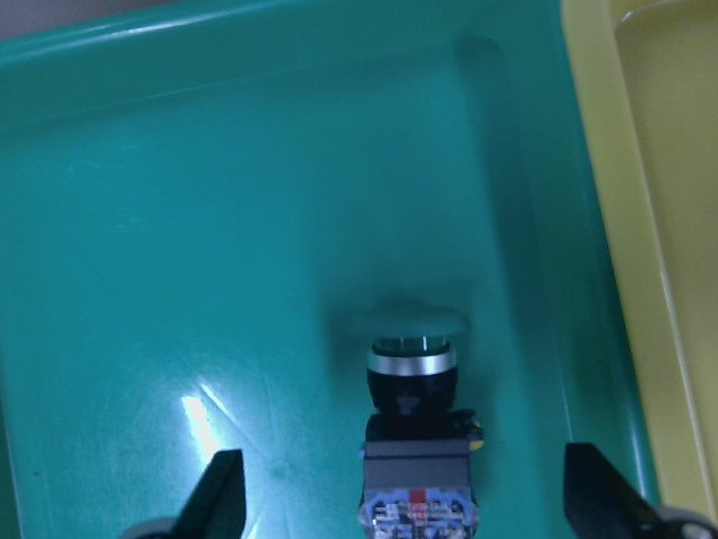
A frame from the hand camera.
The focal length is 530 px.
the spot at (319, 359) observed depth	193 mm
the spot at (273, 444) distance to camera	194 mm
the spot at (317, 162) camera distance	194 mm
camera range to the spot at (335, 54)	194 mm
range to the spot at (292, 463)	193 mm
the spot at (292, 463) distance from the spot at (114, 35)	159 mm
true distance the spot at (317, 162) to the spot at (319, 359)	73 mm
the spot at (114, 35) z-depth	171 mm
